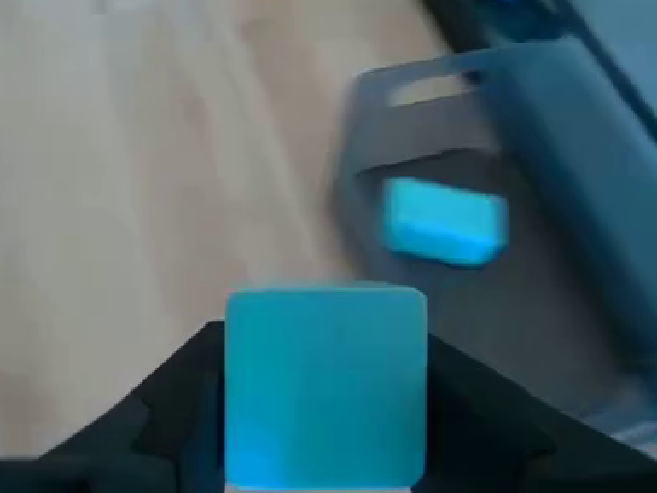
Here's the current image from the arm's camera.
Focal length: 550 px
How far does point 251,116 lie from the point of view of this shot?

0.360 metres

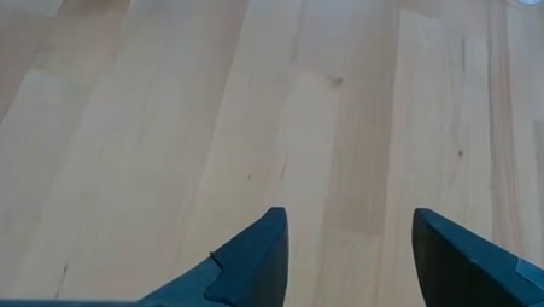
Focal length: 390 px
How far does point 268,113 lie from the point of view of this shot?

0.319 metres

